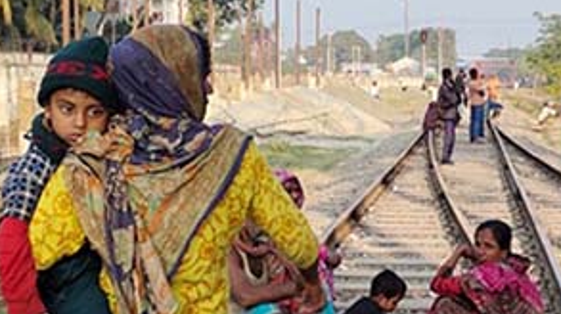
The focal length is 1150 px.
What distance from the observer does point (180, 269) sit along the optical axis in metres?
2.61

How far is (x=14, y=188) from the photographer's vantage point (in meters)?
2.61

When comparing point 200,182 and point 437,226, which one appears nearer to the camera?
point 200,182

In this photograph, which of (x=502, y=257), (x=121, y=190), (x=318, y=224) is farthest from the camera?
(x=318, y=224)

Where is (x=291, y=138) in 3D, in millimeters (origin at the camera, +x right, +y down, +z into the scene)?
(332, -502, 31905)

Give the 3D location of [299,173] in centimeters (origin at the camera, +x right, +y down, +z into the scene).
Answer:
(34, 28, 1978)

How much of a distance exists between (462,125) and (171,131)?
1361 inches

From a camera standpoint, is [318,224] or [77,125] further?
[318,224]

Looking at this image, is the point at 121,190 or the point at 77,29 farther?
the point at 77,29

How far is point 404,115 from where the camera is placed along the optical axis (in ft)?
177

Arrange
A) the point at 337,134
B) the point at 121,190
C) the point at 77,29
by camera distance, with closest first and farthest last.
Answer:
1. the point at 121,190
2. the point at 337,134
3. the point at 77,29

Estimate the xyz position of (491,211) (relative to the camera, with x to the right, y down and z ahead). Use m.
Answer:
(2.44, 0.63, 13.09)

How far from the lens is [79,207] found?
2530 millimetres

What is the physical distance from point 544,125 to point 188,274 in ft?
122

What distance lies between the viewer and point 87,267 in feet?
8.53

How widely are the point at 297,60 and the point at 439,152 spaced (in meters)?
53.8

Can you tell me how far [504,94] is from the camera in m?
75.9

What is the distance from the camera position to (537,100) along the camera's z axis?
2399 inches

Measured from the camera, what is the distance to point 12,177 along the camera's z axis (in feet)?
8.68

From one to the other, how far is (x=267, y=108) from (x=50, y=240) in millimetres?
43031

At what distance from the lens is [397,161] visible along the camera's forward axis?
18.6 meters

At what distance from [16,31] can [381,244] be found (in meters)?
47.6

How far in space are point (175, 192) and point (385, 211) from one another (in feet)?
34.3
